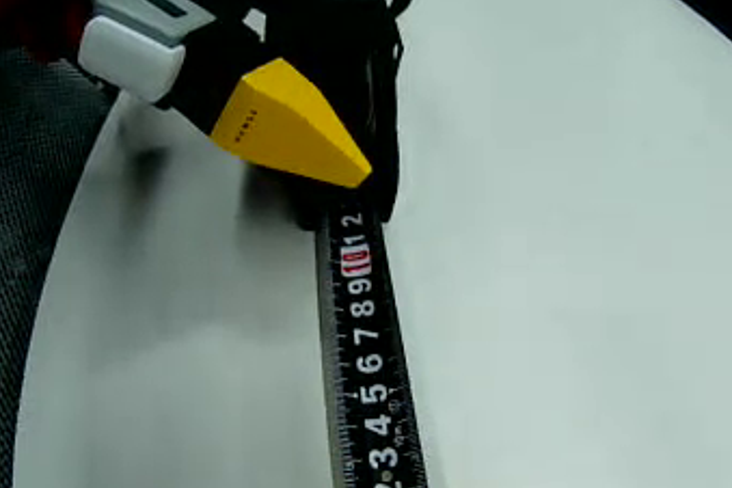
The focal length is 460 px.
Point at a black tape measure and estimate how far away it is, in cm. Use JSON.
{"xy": [378, 456], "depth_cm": 11.4}
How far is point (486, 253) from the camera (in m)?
0.178
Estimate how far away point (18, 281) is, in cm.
18.1
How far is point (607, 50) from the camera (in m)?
0.264
